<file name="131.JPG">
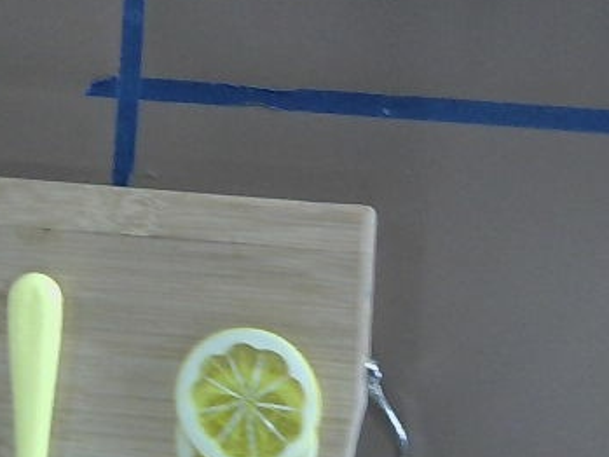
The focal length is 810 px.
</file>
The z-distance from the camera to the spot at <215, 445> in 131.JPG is 33.6cm.
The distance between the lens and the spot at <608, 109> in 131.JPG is 32.6cm.
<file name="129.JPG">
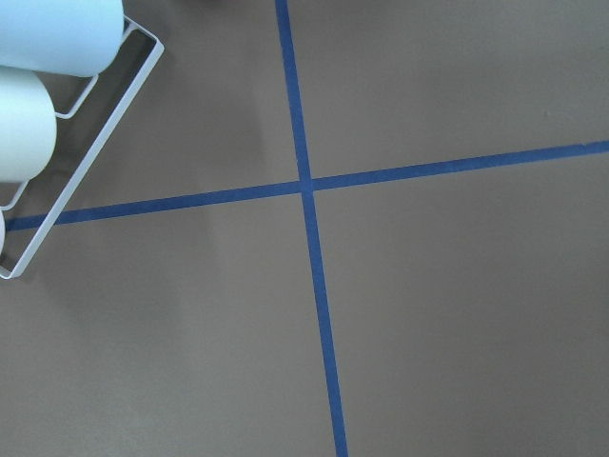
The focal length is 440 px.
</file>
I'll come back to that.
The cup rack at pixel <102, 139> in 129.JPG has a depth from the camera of 36.0cm.
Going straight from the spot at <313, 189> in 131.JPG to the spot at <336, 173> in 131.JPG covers 1.2cm.
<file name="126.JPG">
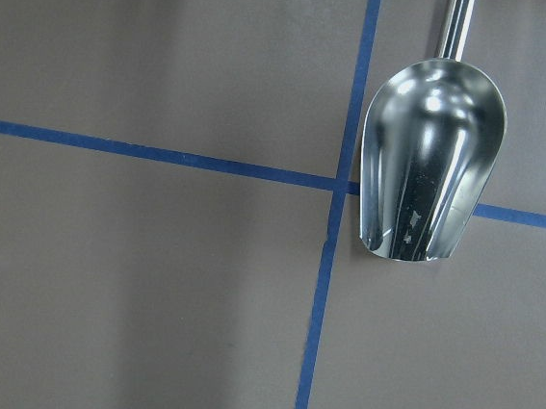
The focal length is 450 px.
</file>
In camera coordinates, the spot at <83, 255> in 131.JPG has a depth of 34.4cm.
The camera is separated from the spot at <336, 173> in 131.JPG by 34.3cm.
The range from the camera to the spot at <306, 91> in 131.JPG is 34.1cm.
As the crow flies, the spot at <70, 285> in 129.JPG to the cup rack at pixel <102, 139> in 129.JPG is 12.4cm.
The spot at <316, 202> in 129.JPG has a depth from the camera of 37.0cm.
